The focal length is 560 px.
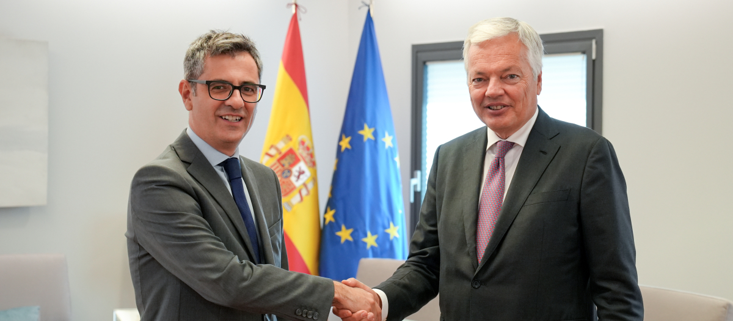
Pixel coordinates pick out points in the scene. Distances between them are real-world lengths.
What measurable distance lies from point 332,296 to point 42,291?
6.23 feet

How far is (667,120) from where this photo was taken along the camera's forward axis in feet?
11.9

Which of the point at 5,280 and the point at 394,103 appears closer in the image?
the point at 5,280

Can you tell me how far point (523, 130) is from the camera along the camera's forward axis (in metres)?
1.74

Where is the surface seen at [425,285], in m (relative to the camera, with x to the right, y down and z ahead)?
(0.21, 0.45, 2.04)

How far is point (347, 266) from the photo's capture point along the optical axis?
360 centimetres

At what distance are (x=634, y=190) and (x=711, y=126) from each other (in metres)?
0.60

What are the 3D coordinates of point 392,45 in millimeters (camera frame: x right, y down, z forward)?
(204, -901, 4418)

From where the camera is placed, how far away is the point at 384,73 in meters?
4.48

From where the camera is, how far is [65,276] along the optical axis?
2889 mm

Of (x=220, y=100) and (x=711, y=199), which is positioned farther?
(x=711, y=199)

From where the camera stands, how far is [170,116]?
11.1 feet

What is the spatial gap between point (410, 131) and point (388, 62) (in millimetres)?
572

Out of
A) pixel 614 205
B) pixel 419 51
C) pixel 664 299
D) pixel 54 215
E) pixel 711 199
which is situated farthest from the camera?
pixel 419 51

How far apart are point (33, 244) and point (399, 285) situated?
2.04 m

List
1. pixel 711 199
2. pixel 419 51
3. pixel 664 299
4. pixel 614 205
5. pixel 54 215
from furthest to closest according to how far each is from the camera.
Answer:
pixel 419 51 → pixel 711 199 → pixel 54 215 → pixel 664 299 → pixel 614 205

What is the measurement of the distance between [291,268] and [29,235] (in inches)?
57.0

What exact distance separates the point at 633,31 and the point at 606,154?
2.54 meters

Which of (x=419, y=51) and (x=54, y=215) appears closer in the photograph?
(x=54, y=215)

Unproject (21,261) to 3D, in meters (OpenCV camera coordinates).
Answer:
(-1.69, 0.50, 2.76)

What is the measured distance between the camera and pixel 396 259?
3.51 m

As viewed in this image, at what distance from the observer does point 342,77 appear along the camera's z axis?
179 inches

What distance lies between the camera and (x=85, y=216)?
3.06m
